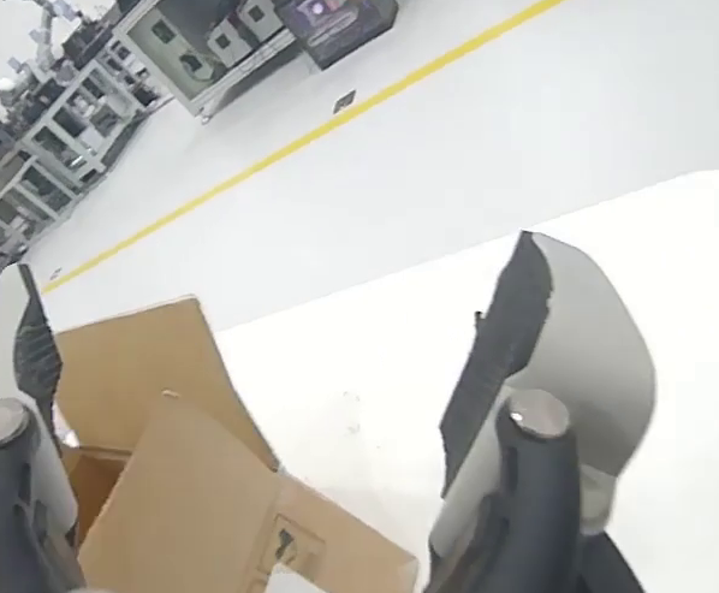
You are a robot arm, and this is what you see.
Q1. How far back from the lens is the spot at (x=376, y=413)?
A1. 56.2 centimetres

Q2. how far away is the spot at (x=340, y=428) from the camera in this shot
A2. 57.9 centimetres

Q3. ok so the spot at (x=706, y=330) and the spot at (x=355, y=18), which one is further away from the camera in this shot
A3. The spot at (x=355, y=18)

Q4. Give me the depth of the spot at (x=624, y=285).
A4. 48.5 centimetres

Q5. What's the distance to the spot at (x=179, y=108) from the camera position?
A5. 473.6 centimetres

